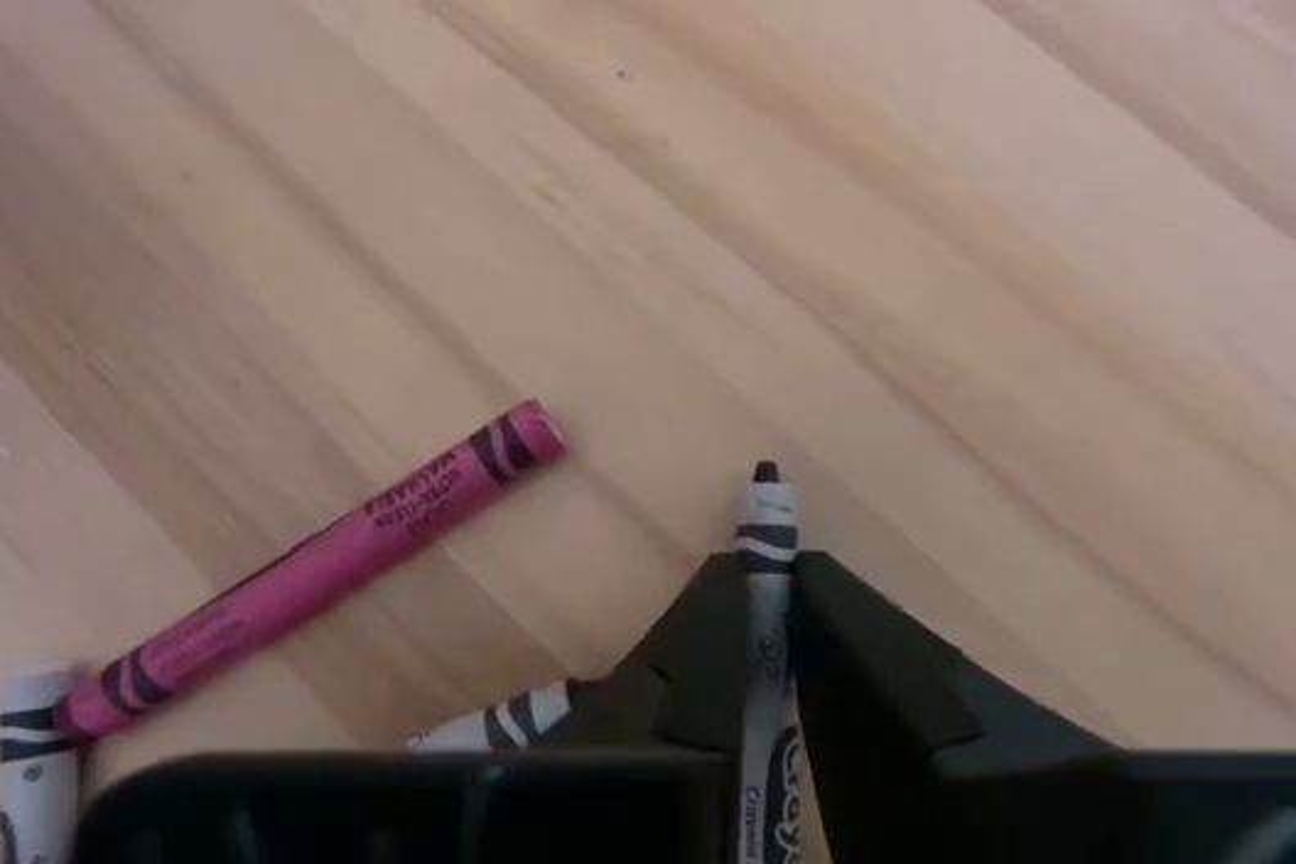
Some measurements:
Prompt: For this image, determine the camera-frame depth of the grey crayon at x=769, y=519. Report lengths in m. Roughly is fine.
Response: 0.10

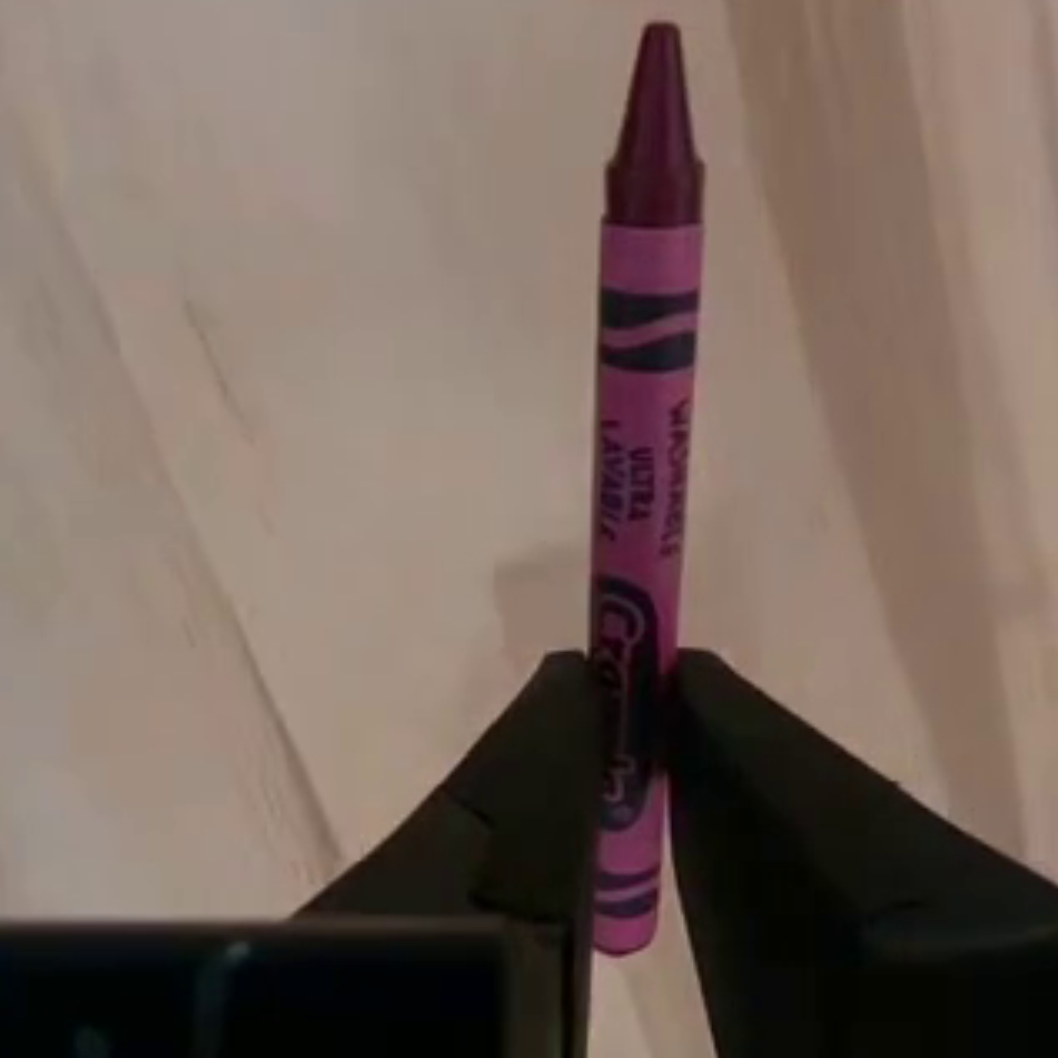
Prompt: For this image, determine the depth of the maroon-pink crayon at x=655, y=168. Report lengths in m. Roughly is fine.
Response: 0.08

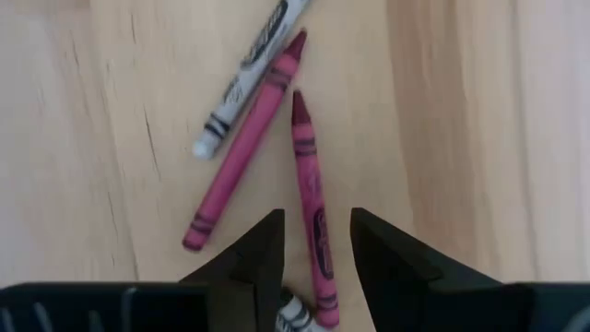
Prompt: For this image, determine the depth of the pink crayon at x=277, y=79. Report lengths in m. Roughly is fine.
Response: 0.11

